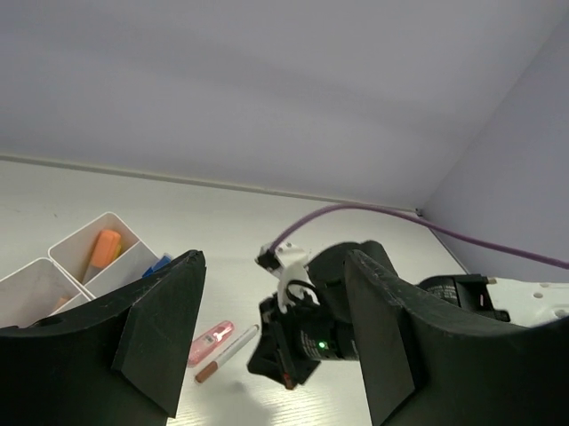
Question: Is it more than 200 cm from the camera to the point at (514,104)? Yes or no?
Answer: no

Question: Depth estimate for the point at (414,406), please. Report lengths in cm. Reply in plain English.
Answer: Looks like 7.2 cm.

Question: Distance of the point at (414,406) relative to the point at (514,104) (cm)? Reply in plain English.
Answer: approx 102.6 cm

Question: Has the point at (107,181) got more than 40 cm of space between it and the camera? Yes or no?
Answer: yes

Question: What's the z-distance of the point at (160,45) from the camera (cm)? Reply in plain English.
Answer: It's roughly 59.9 cm from the lens.

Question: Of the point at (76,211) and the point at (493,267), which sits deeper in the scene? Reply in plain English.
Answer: The point at (493,267), it's more distant.

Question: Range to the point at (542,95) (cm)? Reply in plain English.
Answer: Estimated at 81.6 cm.

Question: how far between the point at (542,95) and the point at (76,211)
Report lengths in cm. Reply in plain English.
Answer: About 102.5 cm.

